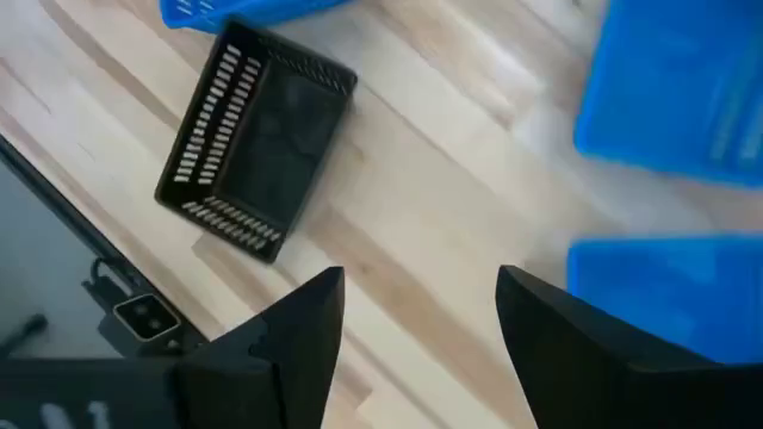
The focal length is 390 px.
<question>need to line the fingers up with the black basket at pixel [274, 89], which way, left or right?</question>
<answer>Left, I think.</answer>
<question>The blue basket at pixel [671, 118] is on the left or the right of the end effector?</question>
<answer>Easy: right.</answer>
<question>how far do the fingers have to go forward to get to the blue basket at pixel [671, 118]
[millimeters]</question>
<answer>The blue basket at pixel [671, 118]: 191 millimeters.</answer>
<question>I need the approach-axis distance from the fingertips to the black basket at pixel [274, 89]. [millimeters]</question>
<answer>The black basket at pixel [274, 89] is 259 millimeters ahead.</answer>
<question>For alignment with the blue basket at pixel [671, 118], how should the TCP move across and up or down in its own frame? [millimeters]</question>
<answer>The in-plane displacement from the gripper axis to the blue basket at pixel [671, 118] amounts to 198 millimeters right and 24 millimeters up.</answer>
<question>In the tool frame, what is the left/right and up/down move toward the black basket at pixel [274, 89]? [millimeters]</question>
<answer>The in-plane displacement from the gripper axis to the black basket at pixel [274, 89] amounts to 108 millimeters left and 40 millimeters up.</answer>
